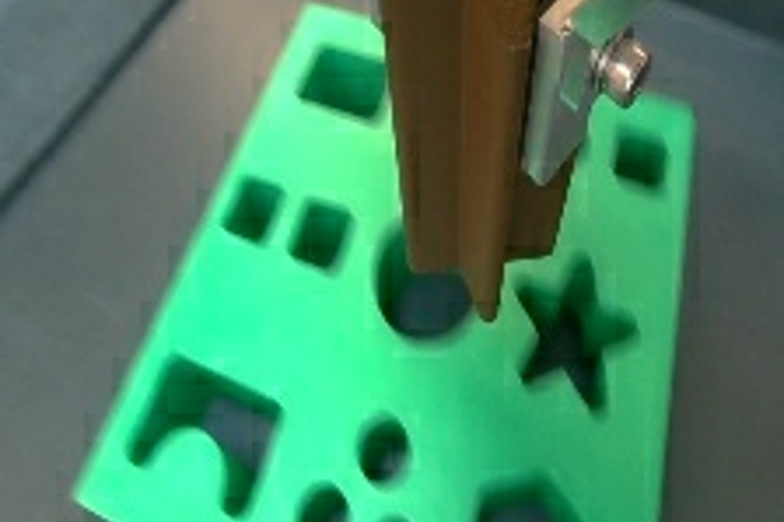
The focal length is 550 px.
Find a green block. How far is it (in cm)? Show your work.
Position in the image: (302, 415)
Endpoints: (173, 281), (667, 415)
Span in the image = sqrt((667 - 173)^2 + (415 - 281)^2) = 512 px
Real span ≈ 23.4 cm
Distance = focal length * real span / span in the image = 550 * 23.4 / 512 = 25.1 cm
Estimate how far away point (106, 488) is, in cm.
23.0
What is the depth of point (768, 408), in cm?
27.5
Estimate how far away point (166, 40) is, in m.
0.41
